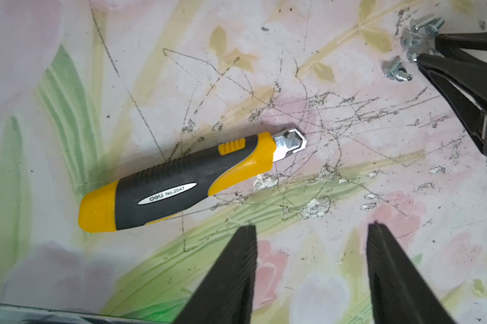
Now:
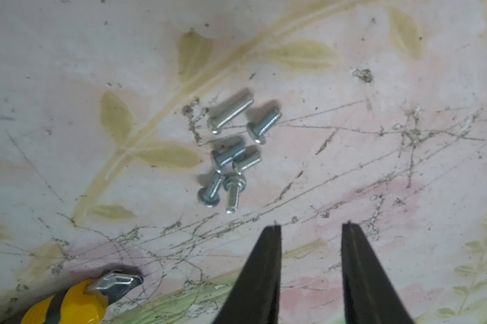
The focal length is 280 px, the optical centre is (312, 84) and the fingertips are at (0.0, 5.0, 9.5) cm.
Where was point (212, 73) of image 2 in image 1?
out of view
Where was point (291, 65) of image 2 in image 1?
[454, 6]
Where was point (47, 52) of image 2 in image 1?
out of view
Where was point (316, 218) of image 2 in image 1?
[428, 126]
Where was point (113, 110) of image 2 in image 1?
out of view
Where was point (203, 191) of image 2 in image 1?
[381, 74]
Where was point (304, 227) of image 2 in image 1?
[419, 132]
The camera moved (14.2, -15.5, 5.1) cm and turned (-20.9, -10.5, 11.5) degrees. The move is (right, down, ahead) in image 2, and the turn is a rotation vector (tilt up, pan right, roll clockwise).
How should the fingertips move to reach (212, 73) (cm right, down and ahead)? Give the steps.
In image 1: out of view, so can't triangulate
Estimated depth ≈ 11.5 cm
Right of the camera = (x - centre x) × depth / focal length = (212 - 312) × 11.5 / 280 = -4.1 cm
Down from the camera = (y - centre y) × depth / focal length = (73 - 84) × 11.5 / 280 = -0.5 cm
From the fingertips = (right, down, depth) - fingertips = (-4.1, -0.5, 11.5) - (0.0, 5.0, 9.5) = (-4.1, -5.5, 2.0) cm
Between the fingers? no
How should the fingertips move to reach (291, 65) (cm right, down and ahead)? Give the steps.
In image 1: (454, 6)
Lens distortion: small
Corrected for the turn = (454, 6) rotated by (20.9, 10.5, -11.5) degrees = (533, -192)
Shift in y = -192 - 65 = -257 px
Pixels from centre = -192 - 84 = -276 px
Depth = (focal length × move down - pixels from centre × move ahead) / shift = (280 × (-15.5) - (-276) × 5.1) / (-257) = (-4340 - (-1407.6)) / (-257) = -2932.4 / (-257) = 11.4 cm
Right of the camera = (x - centre x) × depth / focal length = (291 - 312) × 11.4 / 280 = -0.9 cm
Down from the camera = (y - centre y) × depth / focal length = (65 - 84) × 11.4 / 280 = -0.8 cm
From the fingertips = (right, down, depth) - fingertips = (-0.9, -0.8, 11.4) - (0.0, 5.0, 9.5) = (-0.9, -5.8, 1.9) cm
Between the fingers? no
